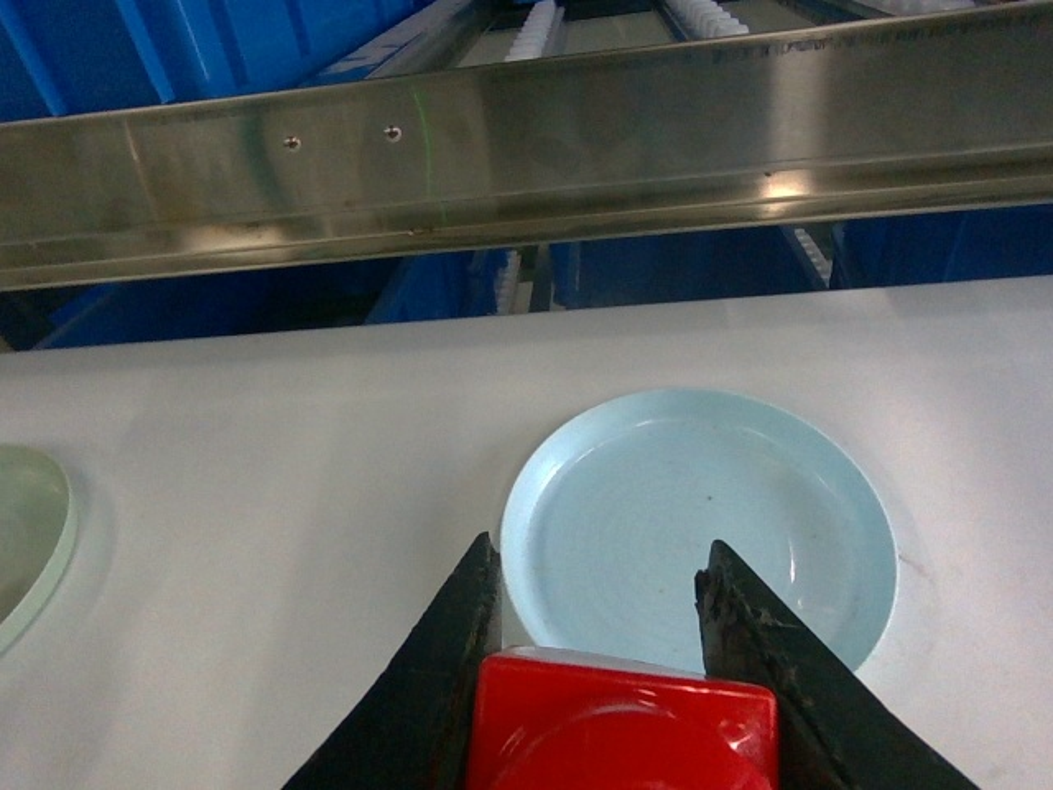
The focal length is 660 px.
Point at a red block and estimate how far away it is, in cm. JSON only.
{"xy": [622, 726], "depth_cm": 6.4}
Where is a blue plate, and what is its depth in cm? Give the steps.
Position in the image: (701, 527)
Edges: (500, 530), (890, 530)
Size in pixels = 890 - 500 = 390 px
Actual size ≈ 18.6 cm
Distance = focal length × actual size / size in pixels = 660 × 18.6 / 390 = 31.5 cm
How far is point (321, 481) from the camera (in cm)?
39.2
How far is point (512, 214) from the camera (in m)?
0.39
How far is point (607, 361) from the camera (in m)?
0.43
